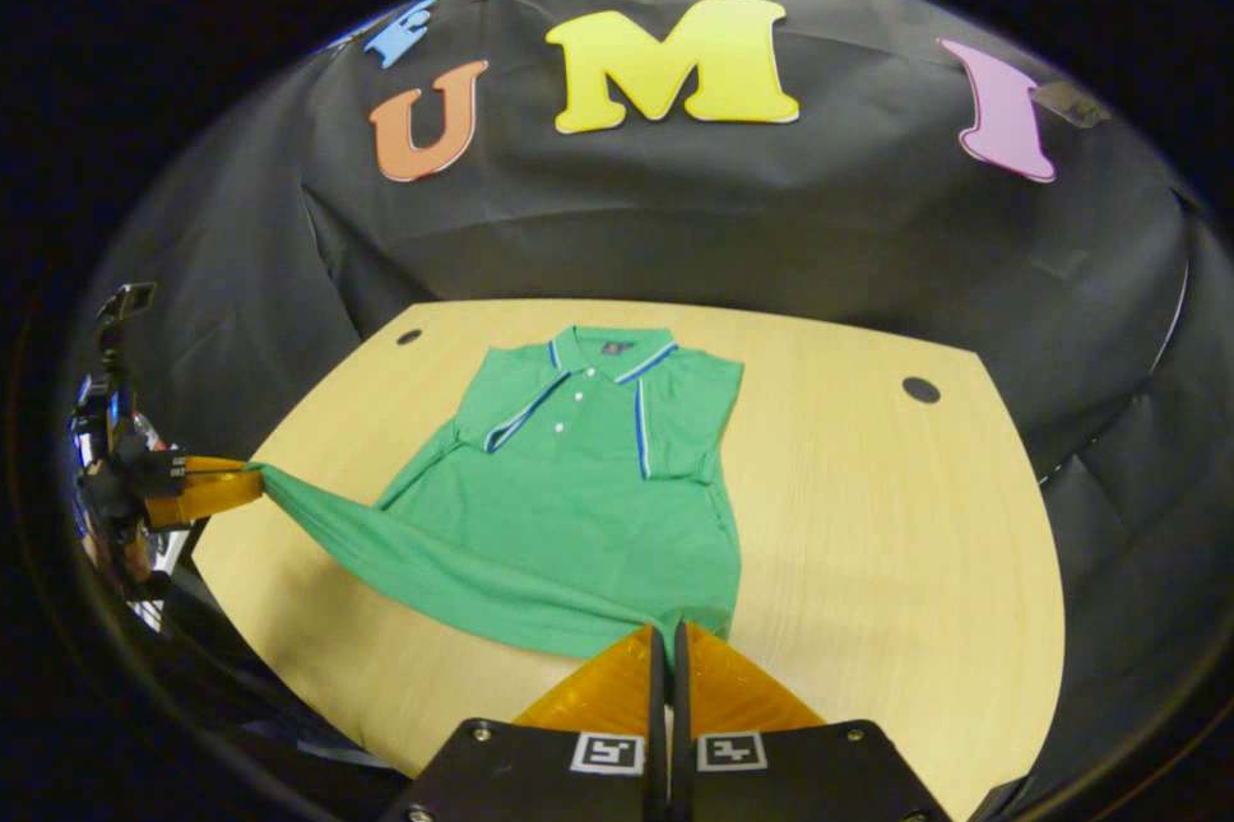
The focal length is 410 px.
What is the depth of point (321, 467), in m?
0.401
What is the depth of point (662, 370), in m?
0.499
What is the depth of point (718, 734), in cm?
6.7
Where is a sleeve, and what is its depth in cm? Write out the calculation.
Pixel: (683, 402)
Opposite edges: (638, 413), (728, 419)
Size in the image = √((728 - 638)² + (419 - 413)²) = 90 px
Actual size ≈ 9.6 cm
Depth = focal length · actual size / size in the image = 410 · 9.6 / 90 = 43.7 cm
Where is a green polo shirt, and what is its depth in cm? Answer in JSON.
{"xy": [547, 533], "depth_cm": 33.4}
